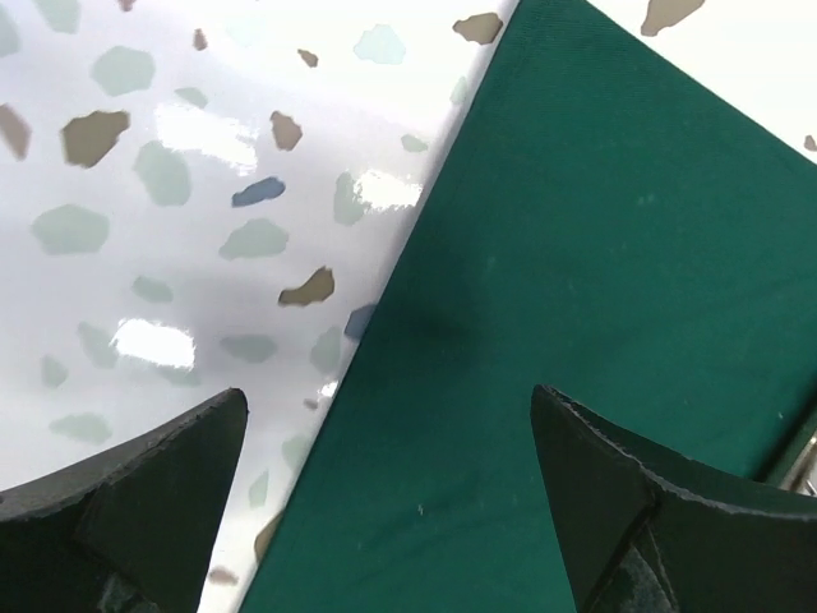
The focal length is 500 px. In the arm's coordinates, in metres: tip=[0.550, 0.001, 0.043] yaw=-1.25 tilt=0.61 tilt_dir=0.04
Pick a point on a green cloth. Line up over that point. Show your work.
Green cloth: at (610, 249)
Going straight down, the gripper lands at: (378, 362)
Gap right in the image ≈ 0.084 m
Gap up in the image ≈ 0.037 m
Image right, in the arm's axes = (cos(yaw), sin(yaw)) = (cos(-1.25), sin(-1.25)) = (0.315, -0.949)
Image up, in the arm's axes = (-sin(yaw), cos(yaw)) = (0.949, 0.315)
Move = gap right × image right + gap up × image up = 0.084 × (0.315, -0.949) + 0.037 × (0.949, 0.315) = (0.062, -0.068) m
New position = tip + move = (0.550, 0.001) + (0.062, -0.068) = (0.612, -0.067) m
Distance to move = √(0.062² + (-0.068)²) = 0.092 m
Lined up already (within 0.02 m)? 0.092 ≥ 0.02, so no
